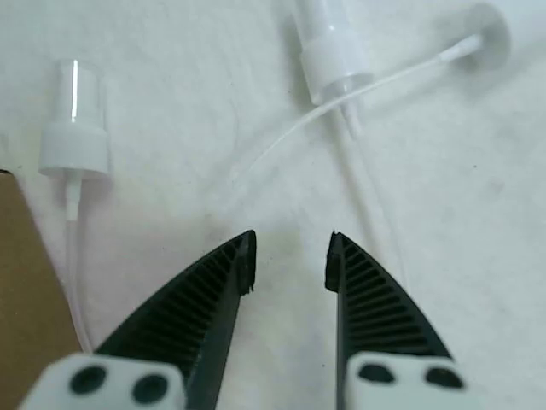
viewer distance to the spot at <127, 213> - 6.2 in
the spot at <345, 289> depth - 4.2 in
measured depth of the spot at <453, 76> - 5.9 in
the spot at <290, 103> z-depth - 6.1 in
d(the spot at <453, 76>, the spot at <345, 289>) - 3.9 in
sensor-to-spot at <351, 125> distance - 5.9 in
